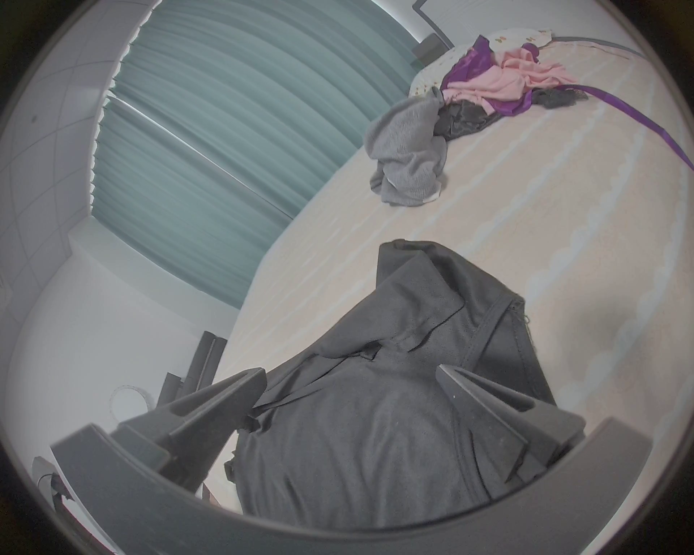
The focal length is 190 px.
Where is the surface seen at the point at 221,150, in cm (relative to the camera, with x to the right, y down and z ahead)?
(-97.1, -99.4, 111.4)

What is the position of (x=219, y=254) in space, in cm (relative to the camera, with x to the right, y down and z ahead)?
(-136.2, -25.0, 177.8)

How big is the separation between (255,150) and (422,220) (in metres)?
1.504

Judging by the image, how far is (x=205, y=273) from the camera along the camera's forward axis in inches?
75.76

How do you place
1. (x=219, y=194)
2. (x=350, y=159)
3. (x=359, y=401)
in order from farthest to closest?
(x=219, y=194), (x=350, y=159), (x=359, y=401)

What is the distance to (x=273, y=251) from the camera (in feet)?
3.773

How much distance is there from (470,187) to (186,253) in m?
2.487

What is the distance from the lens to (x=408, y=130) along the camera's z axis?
24.2 cm

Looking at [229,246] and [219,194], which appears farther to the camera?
[229,246]

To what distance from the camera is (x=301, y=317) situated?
354 millimetres

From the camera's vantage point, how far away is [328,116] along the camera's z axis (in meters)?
1.053

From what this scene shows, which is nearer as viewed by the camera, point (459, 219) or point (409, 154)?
point (459, 219)

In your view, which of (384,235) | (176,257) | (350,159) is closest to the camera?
(384,235)

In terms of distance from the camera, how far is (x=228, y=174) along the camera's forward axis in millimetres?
1252

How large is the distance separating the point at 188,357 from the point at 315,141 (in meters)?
2.636

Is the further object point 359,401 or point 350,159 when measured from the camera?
point 350,159

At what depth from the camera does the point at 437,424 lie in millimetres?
104

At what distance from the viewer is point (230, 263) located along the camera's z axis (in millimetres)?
1871

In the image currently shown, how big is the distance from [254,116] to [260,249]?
119.0cm

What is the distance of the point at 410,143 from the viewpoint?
0.777 ft

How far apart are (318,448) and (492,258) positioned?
26.3 centimetres

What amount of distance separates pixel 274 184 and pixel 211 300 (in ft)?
5.872

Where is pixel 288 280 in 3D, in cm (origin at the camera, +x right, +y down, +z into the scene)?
(-17.4, 0.9, 55.1)
